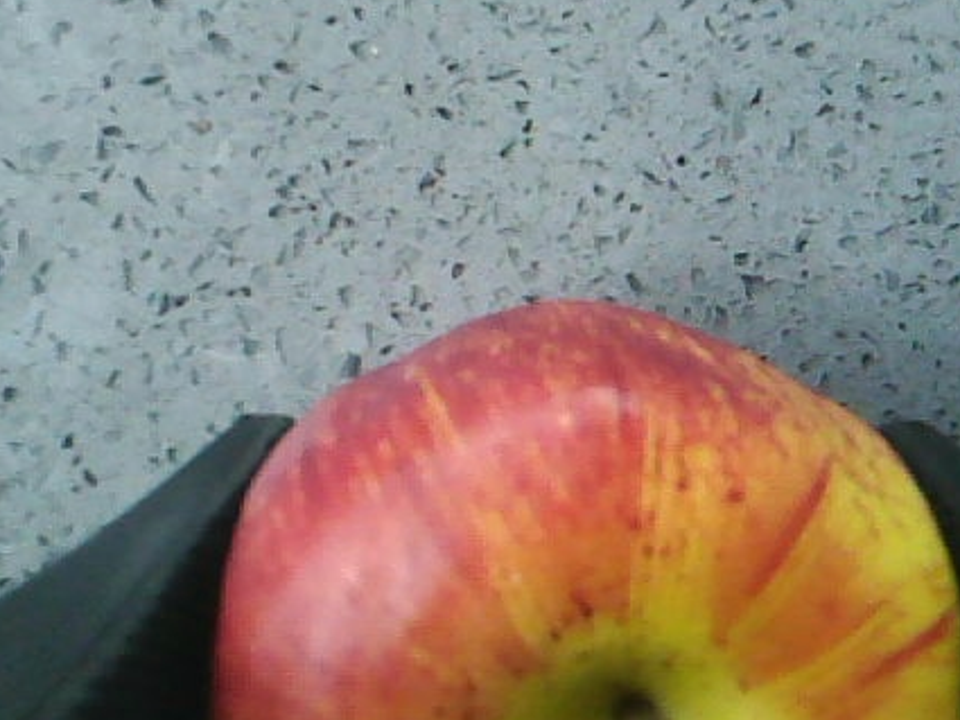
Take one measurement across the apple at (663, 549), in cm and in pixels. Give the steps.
Real size ≈ 5.9 cm
Endpoints: (231, 549), (945, 549)
Apparent size = 945 − 231 = 714 px
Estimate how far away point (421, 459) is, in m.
0.084
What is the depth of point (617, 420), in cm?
8.3
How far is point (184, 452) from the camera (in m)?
0.145
